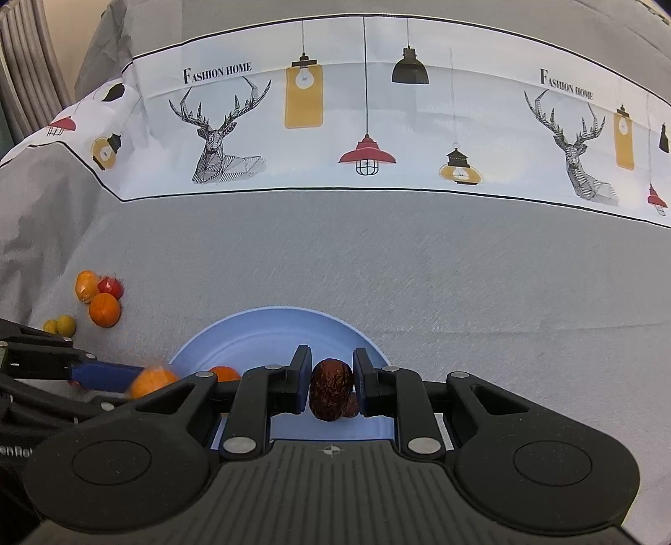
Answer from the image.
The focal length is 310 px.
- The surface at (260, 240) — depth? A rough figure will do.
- 14 in
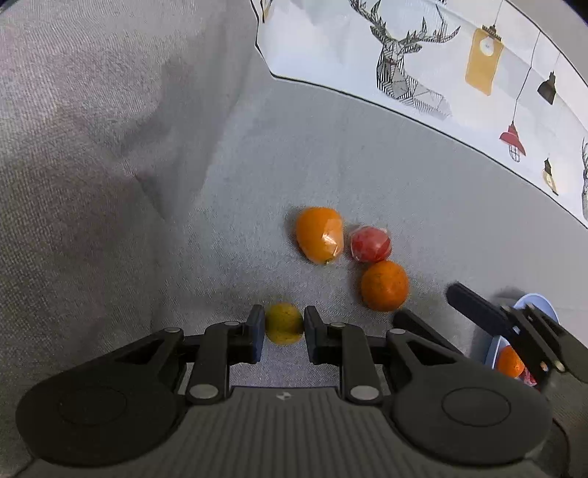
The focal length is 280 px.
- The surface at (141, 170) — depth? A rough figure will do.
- 5 in
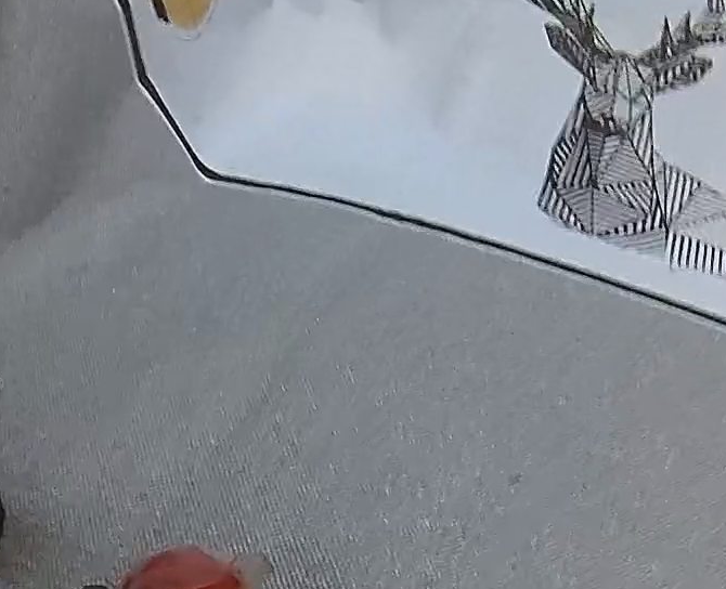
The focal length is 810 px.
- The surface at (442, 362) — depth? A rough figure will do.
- 10 in
